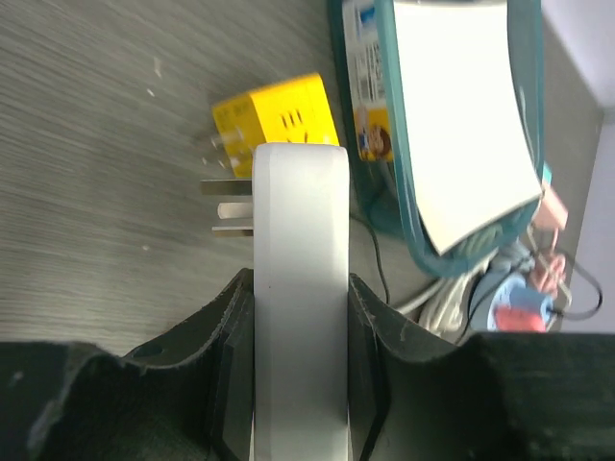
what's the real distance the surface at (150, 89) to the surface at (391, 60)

around 6.5 inches

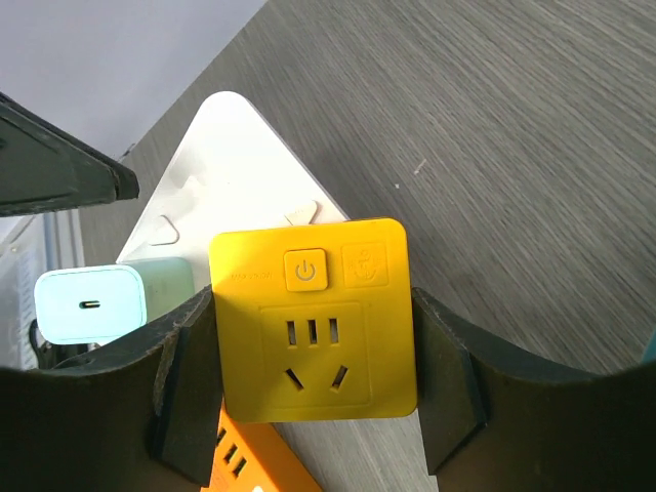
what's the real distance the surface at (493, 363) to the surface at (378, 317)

around 1.7 inches

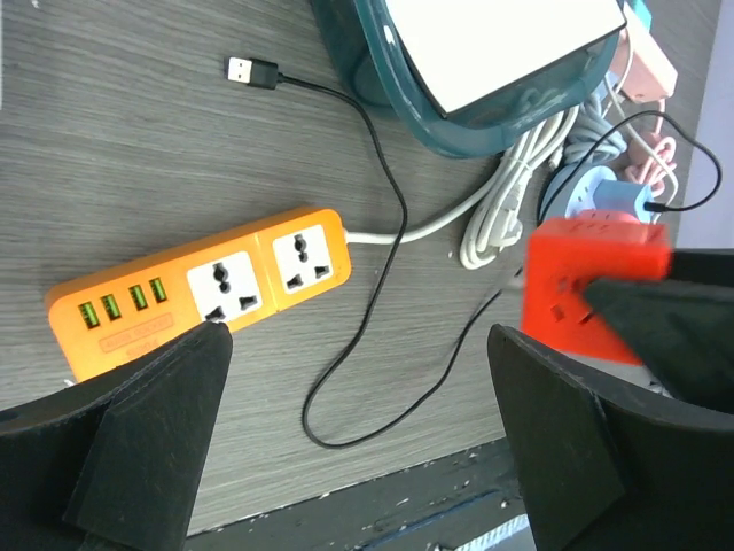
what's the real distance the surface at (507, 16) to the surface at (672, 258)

around 6.7 inches

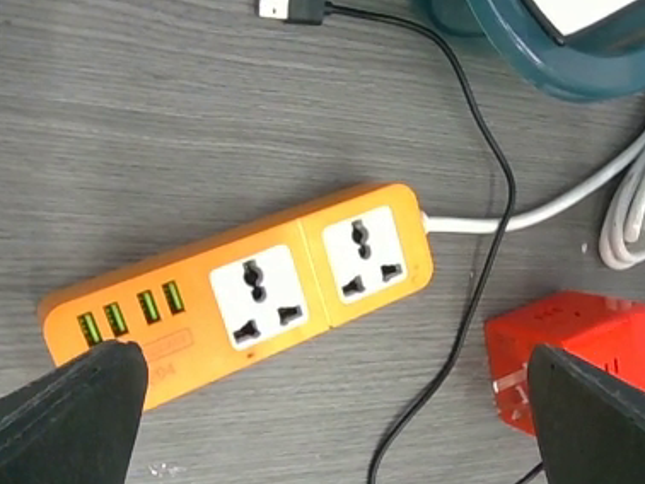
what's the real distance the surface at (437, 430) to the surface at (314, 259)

around 5.1 inches

